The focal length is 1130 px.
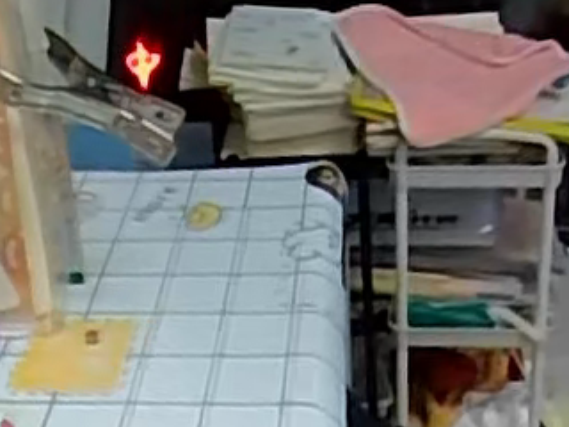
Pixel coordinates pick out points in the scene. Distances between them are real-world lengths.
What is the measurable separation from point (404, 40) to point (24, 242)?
918mm

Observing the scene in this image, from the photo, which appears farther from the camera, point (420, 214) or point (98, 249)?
point (420, 214)

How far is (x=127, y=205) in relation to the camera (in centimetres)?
95.5

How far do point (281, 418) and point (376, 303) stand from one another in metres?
0.92

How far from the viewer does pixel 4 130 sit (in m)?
0.71

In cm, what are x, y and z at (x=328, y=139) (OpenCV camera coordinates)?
(5.6, -9.5, 145.9)

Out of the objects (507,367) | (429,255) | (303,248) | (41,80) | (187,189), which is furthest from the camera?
(507,367)

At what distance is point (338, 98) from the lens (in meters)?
1.43

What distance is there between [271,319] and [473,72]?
84.8 cm

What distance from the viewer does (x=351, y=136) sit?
4.809 feet

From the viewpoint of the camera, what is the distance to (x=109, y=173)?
99.6cm

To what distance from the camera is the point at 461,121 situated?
4.880ft

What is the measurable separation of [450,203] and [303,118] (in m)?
0.32

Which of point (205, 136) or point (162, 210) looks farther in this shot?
point (205, 136)

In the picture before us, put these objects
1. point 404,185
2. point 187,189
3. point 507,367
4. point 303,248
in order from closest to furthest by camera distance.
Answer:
point 303,248
point 187,189
point 404,185
point 507,367

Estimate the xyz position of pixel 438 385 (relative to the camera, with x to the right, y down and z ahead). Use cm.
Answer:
(23.7, 26.5, 175.8)

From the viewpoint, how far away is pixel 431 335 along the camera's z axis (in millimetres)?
1564

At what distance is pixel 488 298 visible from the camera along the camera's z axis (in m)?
1.60

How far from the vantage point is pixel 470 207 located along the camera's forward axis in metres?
1.68

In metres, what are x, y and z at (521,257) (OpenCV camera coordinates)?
(0.337, 0.062, 1.623)

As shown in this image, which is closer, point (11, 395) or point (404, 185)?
point (11, 395)

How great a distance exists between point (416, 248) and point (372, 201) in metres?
0.11

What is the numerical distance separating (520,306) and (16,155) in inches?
40.49
